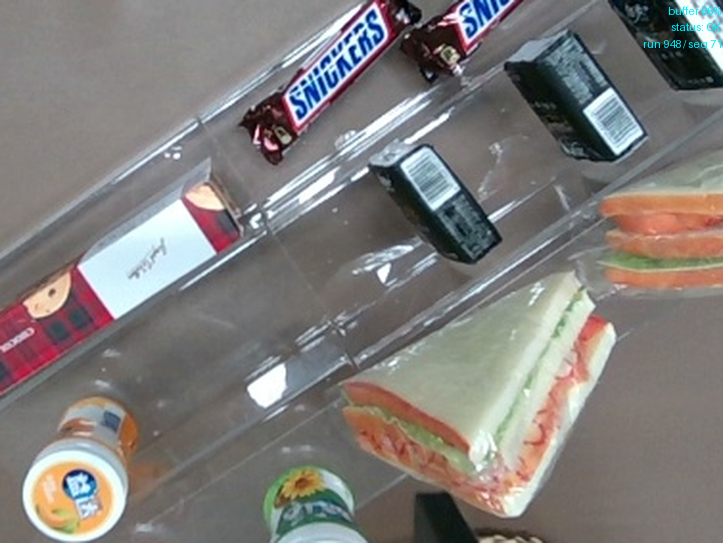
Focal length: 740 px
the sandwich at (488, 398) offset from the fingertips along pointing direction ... 17 cm
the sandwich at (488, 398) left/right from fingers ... right by 11 cm
